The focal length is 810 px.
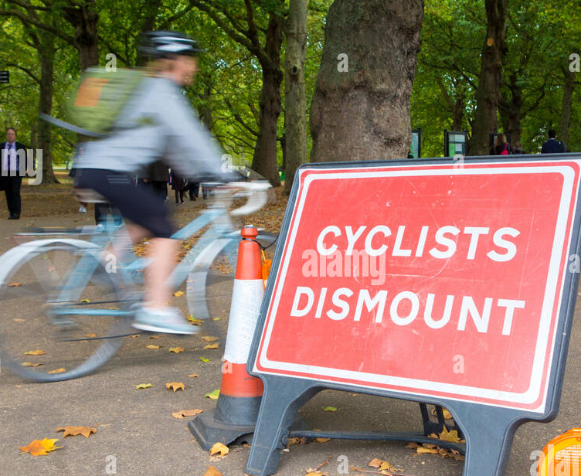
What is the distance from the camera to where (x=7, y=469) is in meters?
3.89

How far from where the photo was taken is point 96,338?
5413 millimetres

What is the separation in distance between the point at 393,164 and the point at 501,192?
0.62m

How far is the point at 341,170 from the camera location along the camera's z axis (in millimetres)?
4195

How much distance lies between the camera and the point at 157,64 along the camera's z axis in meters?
5.01

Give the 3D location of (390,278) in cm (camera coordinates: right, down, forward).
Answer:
(46, 19, 373)

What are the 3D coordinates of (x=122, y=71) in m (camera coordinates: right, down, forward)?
(-0.99, -0.98, 4.98)

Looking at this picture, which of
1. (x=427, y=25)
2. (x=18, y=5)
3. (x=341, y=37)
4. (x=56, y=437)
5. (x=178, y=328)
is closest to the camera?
(x=56, y=437)

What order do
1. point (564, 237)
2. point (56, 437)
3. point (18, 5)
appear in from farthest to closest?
point (18, 5), point (56, 437), point (564, 237)

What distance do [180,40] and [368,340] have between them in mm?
2387

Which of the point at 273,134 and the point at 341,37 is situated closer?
the point at 341,37

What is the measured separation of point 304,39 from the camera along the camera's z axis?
18.8 metres

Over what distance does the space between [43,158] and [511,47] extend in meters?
22.3

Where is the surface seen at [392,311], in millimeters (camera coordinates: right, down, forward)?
(466, 335, 3646)

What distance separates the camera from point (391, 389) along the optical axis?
3.47m

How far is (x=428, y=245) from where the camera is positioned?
367 centimetres

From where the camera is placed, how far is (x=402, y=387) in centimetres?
344

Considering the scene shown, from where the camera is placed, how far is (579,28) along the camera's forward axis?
32.5m

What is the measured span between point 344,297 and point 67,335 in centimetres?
240

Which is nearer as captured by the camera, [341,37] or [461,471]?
[461,471]

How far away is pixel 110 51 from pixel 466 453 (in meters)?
31.4

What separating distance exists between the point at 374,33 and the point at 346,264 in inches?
242

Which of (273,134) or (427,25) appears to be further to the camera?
(427,25)
